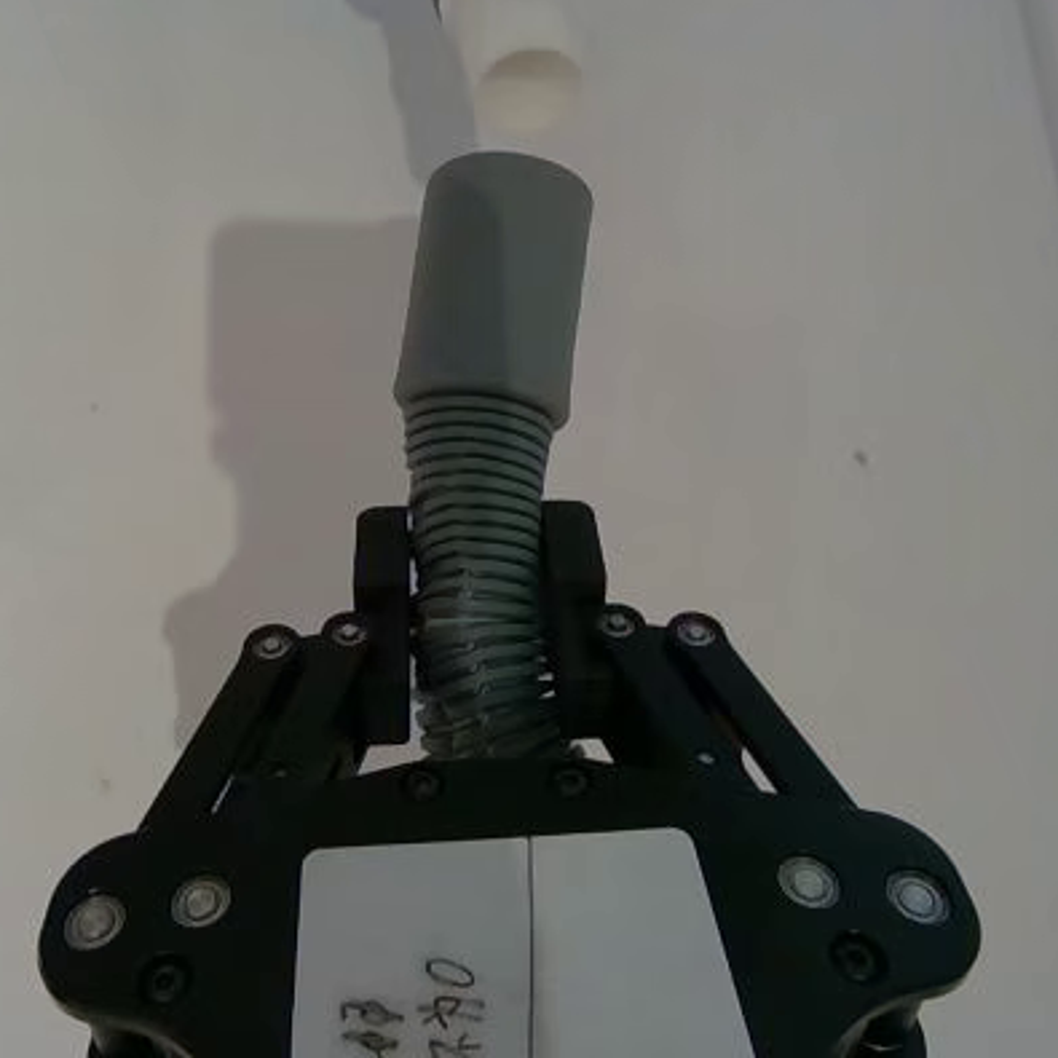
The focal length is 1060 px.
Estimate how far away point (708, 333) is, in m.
0.326
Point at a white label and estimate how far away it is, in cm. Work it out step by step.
Pixel: (526, 952)
Opposite edges: (298, 944), (721, 944)
Span in the image = 721 - 298 = 423 px
Real span ≈ 4.0 cm
Depth = focal length × real span / span in the image = 1060 × 4.0 / 423 = 10.0 cm
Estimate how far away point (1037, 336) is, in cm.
38.8
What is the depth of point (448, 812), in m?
0.111
